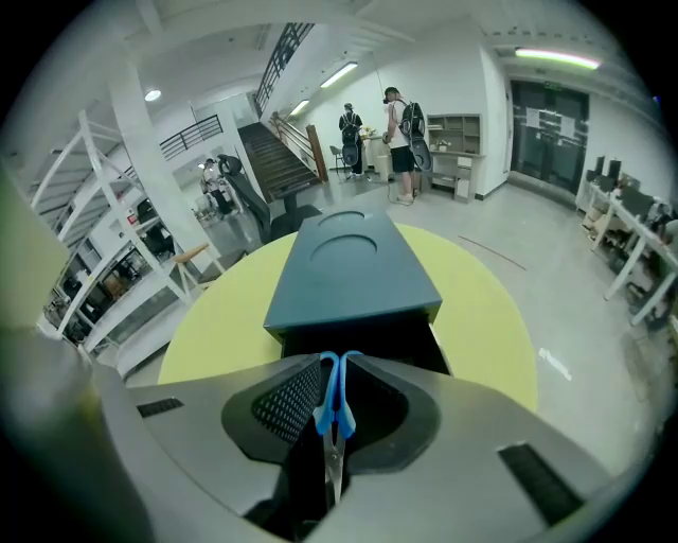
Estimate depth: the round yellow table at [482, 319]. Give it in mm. Roughly 140 mm.
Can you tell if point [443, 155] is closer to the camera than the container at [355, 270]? no
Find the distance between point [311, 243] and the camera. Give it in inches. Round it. Close to 8 in.
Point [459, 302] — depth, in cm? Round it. The depth is 16 cm.
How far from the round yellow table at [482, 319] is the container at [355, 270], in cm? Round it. Around 16 cm.
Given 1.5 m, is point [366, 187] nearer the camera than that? no
